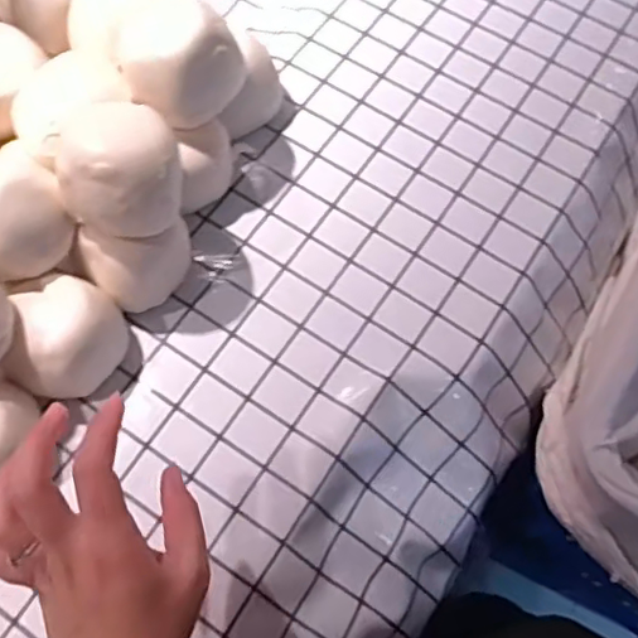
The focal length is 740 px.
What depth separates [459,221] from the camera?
626 mm

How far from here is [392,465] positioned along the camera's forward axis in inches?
22.74

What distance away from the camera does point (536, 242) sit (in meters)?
0.619

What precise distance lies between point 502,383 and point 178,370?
10.17 inches

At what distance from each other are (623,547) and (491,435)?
0.123 metres

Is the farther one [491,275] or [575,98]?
[575,98]

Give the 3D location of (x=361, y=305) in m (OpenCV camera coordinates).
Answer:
(0.033, -0.011, 0.594)

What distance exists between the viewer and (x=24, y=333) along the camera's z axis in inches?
19.82

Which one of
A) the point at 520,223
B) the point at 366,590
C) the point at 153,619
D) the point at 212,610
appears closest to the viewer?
the point at 153,619

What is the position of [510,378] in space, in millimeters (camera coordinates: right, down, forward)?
(154, 48, 608)

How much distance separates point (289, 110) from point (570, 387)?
1.119 feet

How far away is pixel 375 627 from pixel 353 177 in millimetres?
359

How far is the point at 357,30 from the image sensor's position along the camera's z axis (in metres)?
0.701

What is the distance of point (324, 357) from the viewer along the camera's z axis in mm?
577

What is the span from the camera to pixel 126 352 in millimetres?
568

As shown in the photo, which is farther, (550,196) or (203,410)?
(550,196)

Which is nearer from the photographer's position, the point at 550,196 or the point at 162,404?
the point at 162,404

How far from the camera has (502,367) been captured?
59.9 centimetres

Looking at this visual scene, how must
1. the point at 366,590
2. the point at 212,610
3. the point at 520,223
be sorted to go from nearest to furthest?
the point at 212,610, the point at 366,590, the point at 520,223

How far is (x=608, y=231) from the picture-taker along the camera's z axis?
685 mm

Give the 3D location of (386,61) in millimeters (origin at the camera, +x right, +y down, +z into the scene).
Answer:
(63, -242, 688)

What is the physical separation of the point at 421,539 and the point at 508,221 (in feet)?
0.879

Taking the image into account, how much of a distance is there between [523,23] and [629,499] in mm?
455
